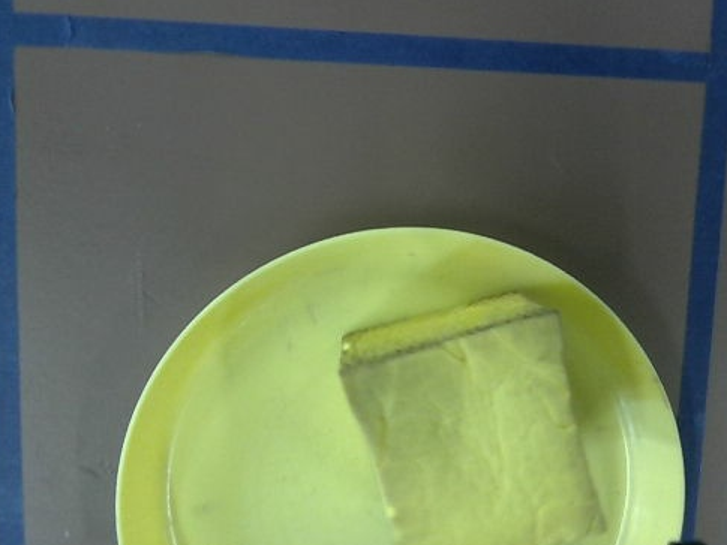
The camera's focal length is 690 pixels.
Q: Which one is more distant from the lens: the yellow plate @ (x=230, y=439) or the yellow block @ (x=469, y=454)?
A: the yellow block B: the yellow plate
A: B
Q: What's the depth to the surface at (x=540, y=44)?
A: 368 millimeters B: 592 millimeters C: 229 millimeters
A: C
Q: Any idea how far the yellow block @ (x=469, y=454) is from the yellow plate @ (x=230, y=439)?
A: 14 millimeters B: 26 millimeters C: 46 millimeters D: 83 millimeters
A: D
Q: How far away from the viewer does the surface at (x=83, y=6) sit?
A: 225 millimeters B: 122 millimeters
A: A
